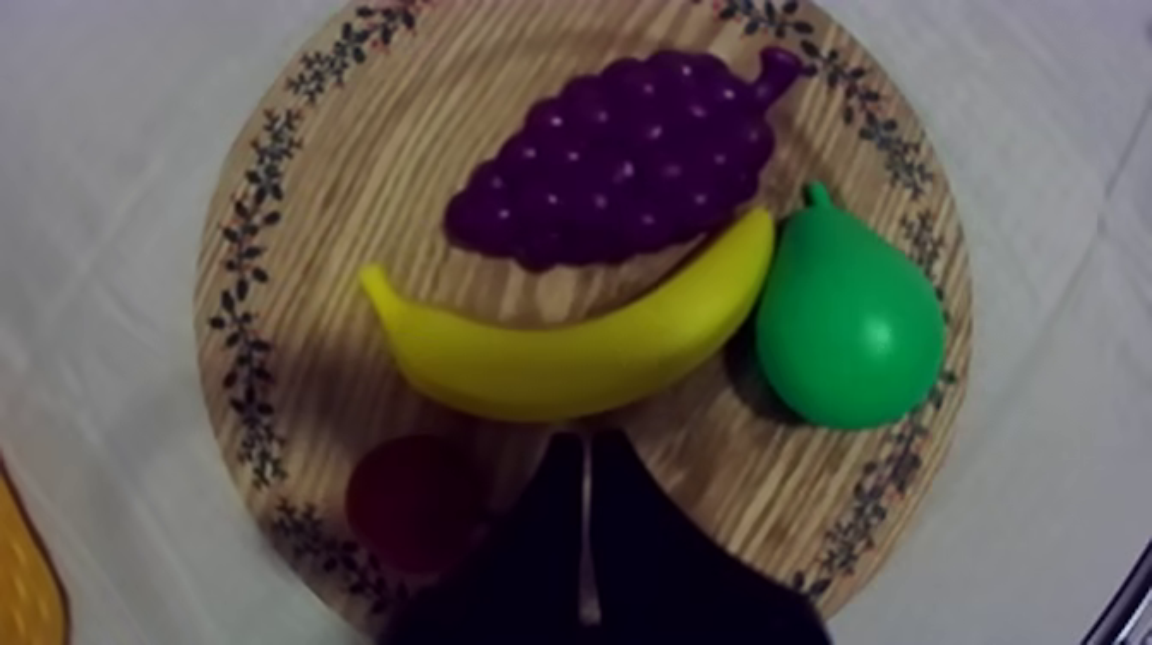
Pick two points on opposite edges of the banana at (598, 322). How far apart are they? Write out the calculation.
True size ≈ 13.9 cm
Edges: (393, 353), (755, 300)
Size in the image = √((755 − 393)² + (353 − 300)²) = 366 px
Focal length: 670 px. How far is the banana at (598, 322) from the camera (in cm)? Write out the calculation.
Depth = focal length × true size / size in the image = 670 × 13.9 / 366 = 25.4 cm
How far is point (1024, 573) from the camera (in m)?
0.26
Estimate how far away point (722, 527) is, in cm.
26.4
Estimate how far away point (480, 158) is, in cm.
27.3
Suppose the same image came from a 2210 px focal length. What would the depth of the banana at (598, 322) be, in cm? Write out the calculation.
Depth = focal length × true size / size in the image = 2210 × 13.9 / 366 = 83.9 cm
